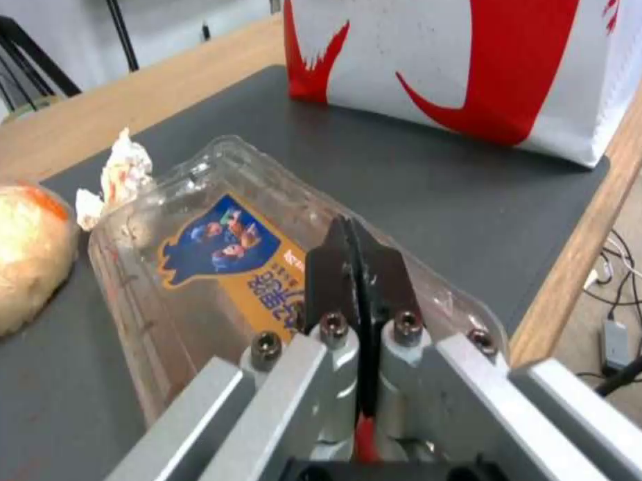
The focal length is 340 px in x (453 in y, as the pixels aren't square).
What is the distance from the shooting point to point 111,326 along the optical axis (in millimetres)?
189

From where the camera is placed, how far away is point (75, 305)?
0.20 metres

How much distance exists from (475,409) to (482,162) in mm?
202

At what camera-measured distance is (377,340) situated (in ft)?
0.33

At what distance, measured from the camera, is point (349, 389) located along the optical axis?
3.67 inches

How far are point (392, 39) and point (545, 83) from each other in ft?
0.33

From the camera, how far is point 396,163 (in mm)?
256

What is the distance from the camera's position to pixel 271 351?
0.298 ft

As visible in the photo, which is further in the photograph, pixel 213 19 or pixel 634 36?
pixel 213 19

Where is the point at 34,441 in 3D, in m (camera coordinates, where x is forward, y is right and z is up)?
(0.150, -0.131, -0.069)

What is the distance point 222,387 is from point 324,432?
0.03m

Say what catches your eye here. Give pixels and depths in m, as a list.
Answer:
- tissue (123, 172): 0.220 m

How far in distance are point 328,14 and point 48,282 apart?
243 millimetres

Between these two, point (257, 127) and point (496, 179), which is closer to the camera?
point (496, 179)

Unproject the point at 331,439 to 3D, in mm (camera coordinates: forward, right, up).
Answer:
(94, 3, -42)

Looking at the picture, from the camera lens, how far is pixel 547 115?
0.21 m

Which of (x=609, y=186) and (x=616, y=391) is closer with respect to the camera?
(x=609, y=186)

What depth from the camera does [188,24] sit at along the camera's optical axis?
107.86 inches
